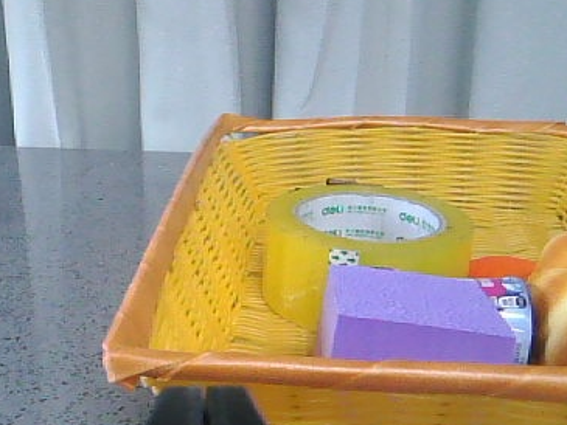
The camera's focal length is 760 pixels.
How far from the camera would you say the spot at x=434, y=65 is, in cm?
approx. 71.5 centimeters
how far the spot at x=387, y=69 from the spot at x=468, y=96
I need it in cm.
approx. 7.6 centimeters
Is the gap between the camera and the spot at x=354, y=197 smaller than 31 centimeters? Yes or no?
no
